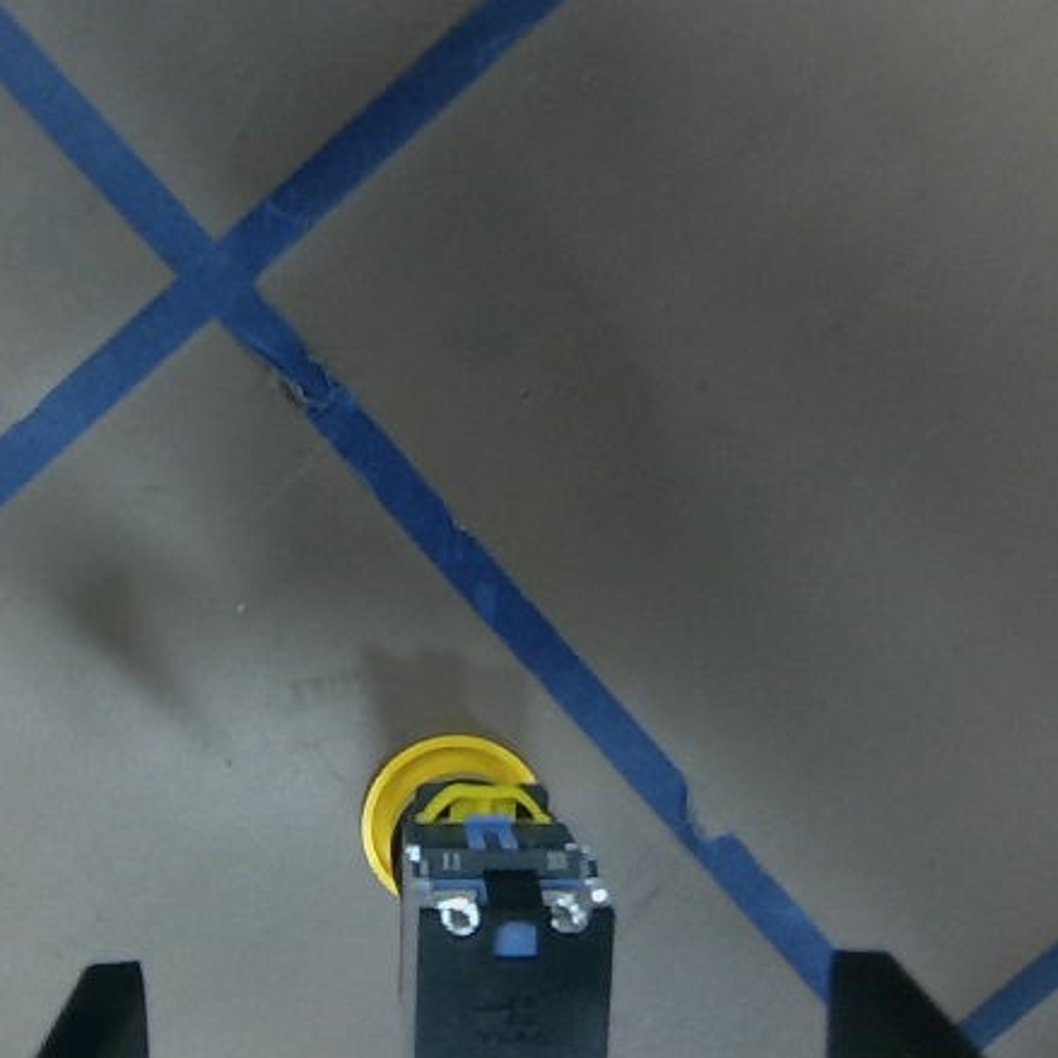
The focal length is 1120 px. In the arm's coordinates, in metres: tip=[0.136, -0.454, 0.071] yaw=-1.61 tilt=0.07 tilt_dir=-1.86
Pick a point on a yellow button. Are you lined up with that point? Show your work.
Yellow button: at (500, 962)
Going straight down, the gripper lands at: (475, 971)
Error right in the picture ≈ 0.004 m
Error up in the picture ≈ 0.001 m
Picture right, in the arm's axes = (cos(yaw), sin(yaw)) = (cos(-1.61), sin(-1.61)) = (-0.039, -0.999)
Picture up, in the arm's axes = (-sin(yaw), cos(yaw)) = (0.999, -0.039)
Move = error right * picture right + error up * picture up = 0.004 * (-0.039, -0.999) + 0.001 * (0.999, -0.039) = (0.001, -0.004) m
Target = tip + move = (0.136, -0.454) + (0.001, -0.004) = (0.137, -0.458) m
Length of the move = sqrt(0.001^2 + (-0.004)^2) = 0.004 m
Lined up (within 0.02 m)? 0.004 < 0.02, so yes
